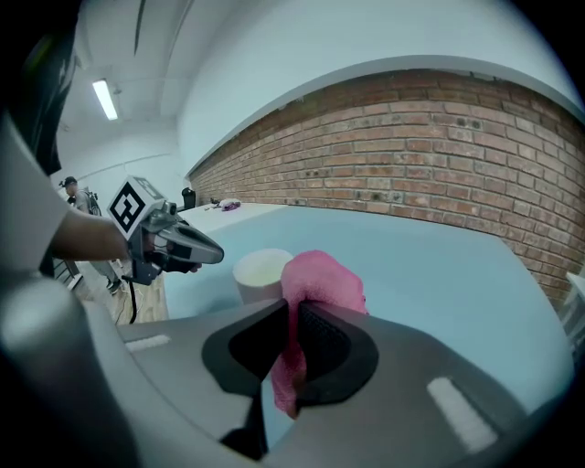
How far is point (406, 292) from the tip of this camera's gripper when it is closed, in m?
0.231

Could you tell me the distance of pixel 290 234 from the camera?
0.499 m

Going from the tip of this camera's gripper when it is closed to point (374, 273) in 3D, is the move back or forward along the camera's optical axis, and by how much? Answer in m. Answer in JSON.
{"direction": "forward", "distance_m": 0.154}

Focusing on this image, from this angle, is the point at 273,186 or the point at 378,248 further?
the point at 273,186

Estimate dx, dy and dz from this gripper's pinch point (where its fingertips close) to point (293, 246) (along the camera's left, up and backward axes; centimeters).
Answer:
(-0.2, 1.3, -30.4)

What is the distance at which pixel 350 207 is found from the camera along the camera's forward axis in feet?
2.286

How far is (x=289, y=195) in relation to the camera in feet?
3.122

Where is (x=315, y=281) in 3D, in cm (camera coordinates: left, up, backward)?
(-1.5, -3.7, -10.0)

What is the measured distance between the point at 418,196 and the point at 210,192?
2.588 m

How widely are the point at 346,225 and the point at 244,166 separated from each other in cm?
113.3

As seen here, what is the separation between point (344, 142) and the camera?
0.593 metres

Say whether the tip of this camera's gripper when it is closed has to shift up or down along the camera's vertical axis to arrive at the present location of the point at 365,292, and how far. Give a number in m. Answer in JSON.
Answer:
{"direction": "down", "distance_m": 0.053}

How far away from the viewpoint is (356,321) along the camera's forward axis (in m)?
0.068

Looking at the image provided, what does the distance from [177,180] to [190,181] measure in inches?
13.30

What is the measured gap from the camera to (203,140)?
137.0cm

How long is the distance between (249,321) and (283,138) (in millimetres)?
1004

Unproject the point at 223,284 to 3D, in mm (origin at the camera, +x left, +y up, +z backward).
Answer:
(158, -113, -271)

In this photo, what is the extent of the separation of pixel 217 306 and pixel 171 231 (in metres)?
0.152

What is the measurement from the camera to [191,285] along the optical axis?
0.267 metres

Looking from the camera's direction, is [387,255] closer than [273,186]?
Yes

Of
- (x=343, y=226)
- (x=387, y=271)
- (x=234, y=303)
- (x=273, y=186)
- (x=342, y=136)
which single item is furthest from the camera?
(x=273, y=186)

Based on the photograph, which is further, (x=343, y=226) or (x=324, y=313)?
(x=343, y=226)

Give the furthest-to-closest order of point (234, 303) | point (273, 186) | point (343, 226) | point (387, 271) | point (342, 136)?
point (273, 186), point (342, 136), point (343, 226), point (387, 271), point (234, 303)

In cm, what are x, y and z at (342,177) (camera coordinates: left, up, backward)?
(-24.3, 28.7, -67.1)

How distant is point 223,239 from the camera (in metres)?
0.509

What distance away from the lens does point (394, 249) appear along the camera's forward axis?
0.326m

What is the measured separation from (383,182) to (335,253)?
0.456 m
